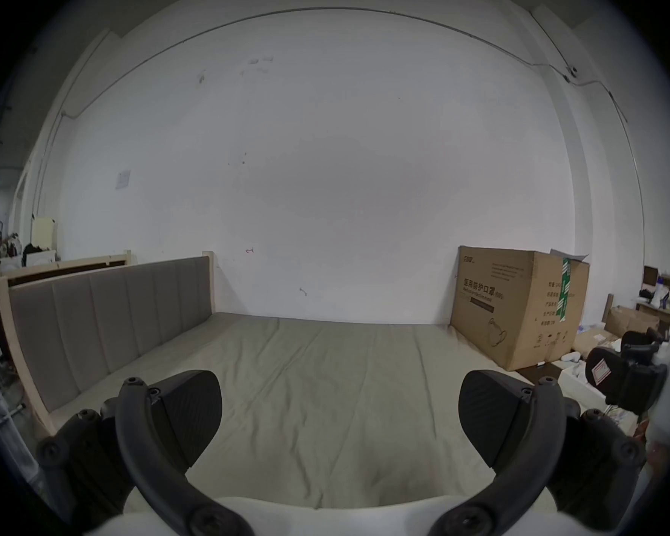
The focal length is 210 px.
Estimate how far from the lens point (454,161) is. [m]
1.12 metres, roughly.

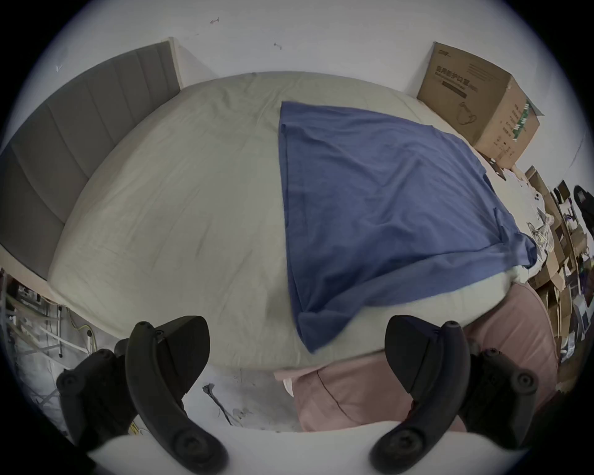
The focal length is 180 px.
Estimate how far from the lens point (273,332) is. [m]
0.14 metres, roughly.

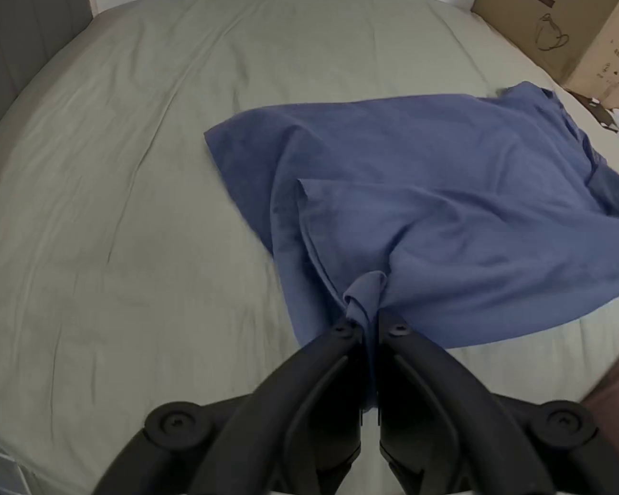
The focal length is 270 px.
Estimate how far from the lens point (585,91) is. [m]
0.43 metres, roughly.

